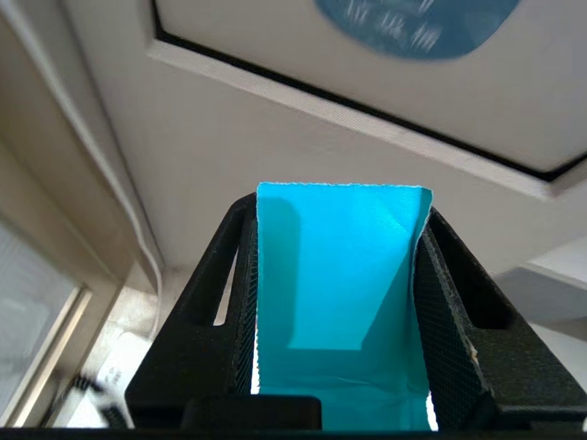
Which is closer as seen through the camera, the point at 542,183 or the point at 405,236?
the point at 405,236

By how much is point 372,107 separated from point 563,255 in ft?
0.942

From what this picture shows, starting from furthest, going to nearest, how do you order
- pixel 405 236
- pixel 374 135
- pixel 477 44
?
1. pixel 374 135
2. pixel 477 44
3. pixel 405 236

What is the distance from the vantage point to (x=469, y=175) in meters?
0.262

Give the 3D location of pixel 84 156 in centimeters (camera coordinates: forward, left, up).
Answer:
(32.9, 17.3, 5.3)

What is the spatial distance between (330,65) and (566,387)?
197 millimetres

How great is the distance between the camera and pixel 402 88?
228 mm

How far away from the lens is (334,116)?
247 millimetres

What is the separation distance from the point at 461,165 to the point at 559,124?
0.058 meters

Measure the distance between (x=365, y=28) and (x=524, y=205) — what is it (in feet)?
0.578

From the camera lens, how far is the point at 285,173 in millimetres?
307

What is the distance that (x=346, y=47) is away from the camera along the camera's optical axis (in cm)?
21.0

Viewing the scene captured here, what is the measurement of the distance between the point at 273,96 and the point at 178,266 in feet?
1.445

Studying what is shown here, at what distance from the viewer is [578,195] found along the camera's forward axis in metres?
0.257

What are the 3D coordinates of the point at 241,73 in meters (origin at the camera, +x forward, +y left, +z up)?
(0.239, 0.031, 0.089)

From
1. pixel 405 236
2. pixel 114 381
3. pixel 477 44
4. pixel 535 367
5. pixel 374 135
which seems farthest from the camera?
pixel 114 381

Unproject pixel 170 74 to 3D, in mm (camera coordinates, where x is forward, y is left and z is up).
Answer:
(238, 73, 88)

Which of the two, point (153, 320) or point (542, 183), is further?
point (153, 320)

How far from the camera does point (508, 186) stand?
0.865 ft

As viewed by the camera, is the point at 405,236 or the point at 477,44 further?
the point at 477,44

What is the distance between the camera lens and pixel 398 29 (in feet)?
0.633

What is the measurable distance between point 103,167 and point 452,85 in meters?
0.287

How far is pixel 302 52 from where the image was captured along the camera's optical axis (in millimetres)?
219
